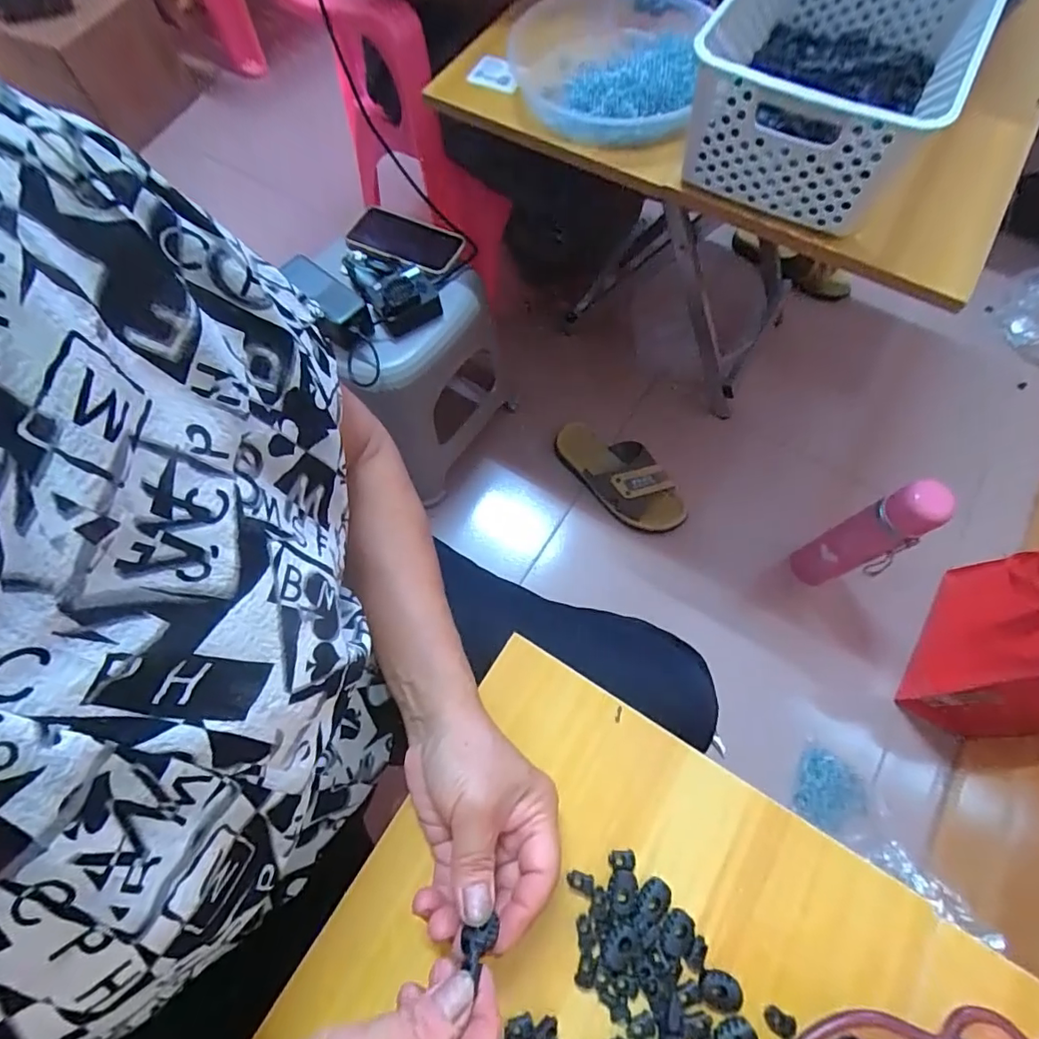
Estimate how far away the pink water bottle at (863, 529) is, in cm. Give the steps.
Edge pixels: (802, 581), (952, 491)
Actual size parallel to the image plane ≈ 24.6 cm
Size in pixels = √((952 - 802)² + (581 - 491)²) = 175 px
Focal length ≈ 530 px
Distance from the camera = focal length × actual size / size in pixels = 530 × 24.6 / 175 = 74.5 cm
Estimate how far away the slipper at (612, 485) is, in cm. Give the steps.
Edge pixels: (570, 423), (672, 531)
Actual size parallel to the image plane ≈ 25.7 cm
Size in pixels = √((672 - 570)² + (531 - 423)²) = 149 px
Distance from the camera = focal length × actual size / size in pixels = 530 × 25.7 / 149 = 91.4 cm
